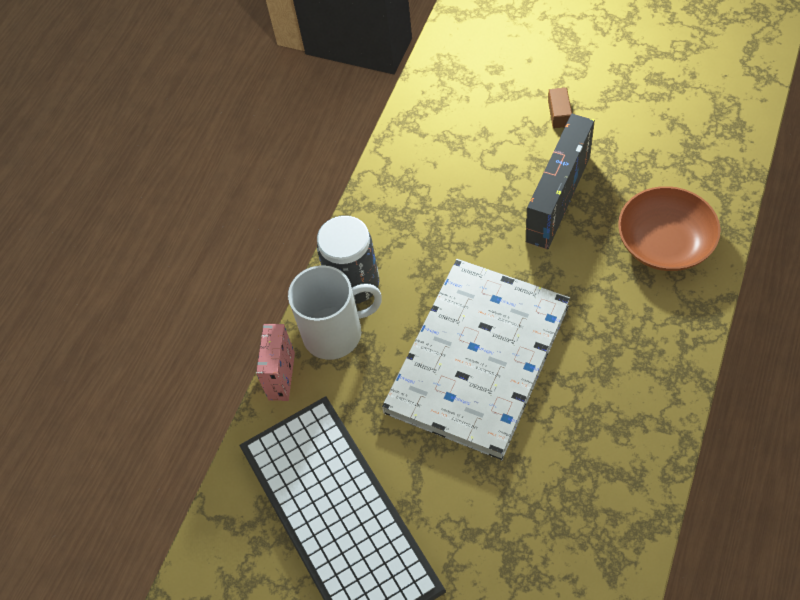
Give the depth of the surface at x=575, y=256 relative to the camera.
A) 0.70 m
B) 2.95 m
C) 0.34 m
D) 1.44 m
D) 1.44 m

Give the depth of the mug at x=326, y=300 relative to the camera.
A) 2.76 m
B) 1.40 m
B) 1.40 m

Give the depth of the jar at x=349, y=252 relative to the camera.
A) 4.37 m
B) 2.41 m
C) 1.33 m
D) 0.73 m
C) 1.33 m

Give the depth of the box at x=275, y=362 relative to the camera.
A) 2.41 m
B) 0.70 m
C) 1.29 m
D) 0.37 m
C) 1.29 m

Give the depth of the book at x=477, y=358 relative to the camera.
A) 5.06 m
B) 9.84 m
C) 1.34 m
D) 2.61 m
C) 1.34 m

Give the depth of the surface at x=475, y=363 relative to the camera.
A) 1.34 m
B) 0.63 m
A) 1.34 m

Check whether the distance from the camera to the surface at x=296, y=402 is below 0.81 m.
A) Yes
B) No
B) No

Identify whichever of the surface at x=578, y=164 and the surface at x=69, y=315 lies farther from the camera.
A) the surface at x=578, y=164
B) the surface at x=69, y=315
B) the surface at x=69, y=315

